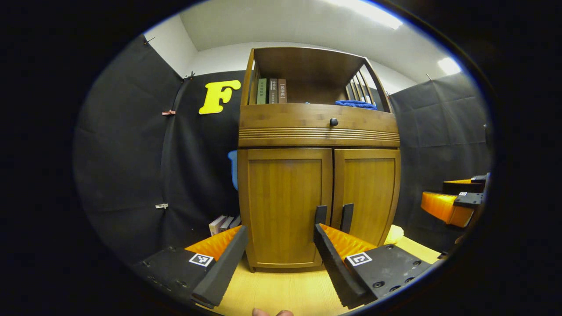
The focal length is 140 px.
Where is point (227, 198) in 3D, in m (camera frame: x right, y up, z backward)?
(-0.327, -0.270, -0.802)

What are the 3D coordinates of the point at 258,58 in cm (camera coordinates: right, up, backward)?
(-10.8, 58.5, -52.2)

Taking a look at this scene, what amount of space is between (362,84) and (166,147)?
1.289 metres

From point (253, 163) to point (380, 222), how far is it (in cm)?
51.6

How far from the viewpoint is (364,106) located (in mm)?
455

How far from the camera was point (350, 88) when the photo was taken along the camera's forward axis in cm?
72.6

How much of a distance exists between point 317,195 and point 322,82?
80.1 cm

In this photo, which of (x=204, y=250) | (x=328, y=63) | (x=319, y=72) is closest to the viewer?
(x=204, y=250)

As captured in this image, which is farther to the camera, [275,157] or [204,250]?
[275,157]

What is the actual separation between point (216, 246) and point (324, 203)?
357mm

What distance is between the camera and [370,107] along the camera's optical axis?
1.459ft

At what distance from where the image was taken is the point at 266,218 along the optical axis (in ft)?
1.300

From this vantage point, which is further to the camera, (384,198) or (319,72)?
(319,72)

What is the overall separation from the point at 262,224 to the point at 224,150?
0.580 metres

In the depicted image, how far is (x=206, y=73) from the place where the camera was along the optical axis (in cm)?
83.8

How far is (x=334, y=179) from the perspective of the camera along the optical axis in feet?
1.266

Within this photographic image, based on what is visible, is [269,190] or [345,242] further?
[269,190]

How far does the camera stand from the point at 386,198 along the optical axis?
37.3 cm

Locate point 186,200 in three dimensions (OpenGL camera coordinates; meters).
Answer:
(-0.633, -0.313, -0.768)

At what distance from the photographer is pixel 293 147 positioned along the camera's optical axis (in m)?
0.400

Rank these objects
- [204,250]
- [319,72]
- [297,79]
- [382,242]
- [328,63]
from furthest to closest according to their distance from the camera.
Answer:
[297,79] > [319,72] > [328,63] > [382,242] > [204,250]

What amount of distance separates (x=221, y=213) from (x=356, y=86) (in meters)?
1.212

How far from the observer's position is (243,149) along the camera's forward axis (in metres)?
0.404
